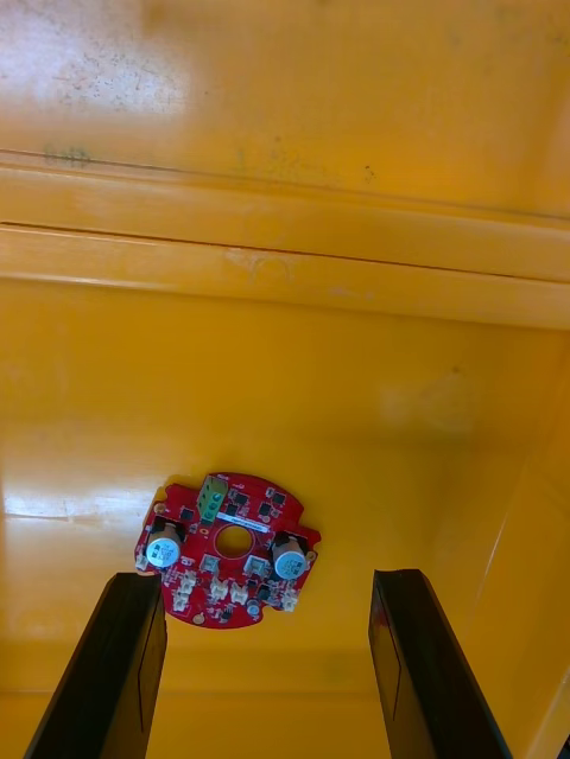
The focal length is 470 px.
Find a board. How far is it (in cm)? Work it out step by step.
Location: (228, 549)
Endpoints: (146, 519), (304, 582)
Size in the image = sqrt((304 - 146)^2 + (582 - 519)^2) = 170 px
Physical size ≈ 9.1 cm
Depth = focal length * physical size / size in the image = 470 * 9.1 / 170 = 25.2 cm
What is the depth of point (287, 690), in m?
0.300
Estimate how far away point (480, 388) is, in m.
0.229
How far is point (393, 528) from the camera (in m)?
0.257
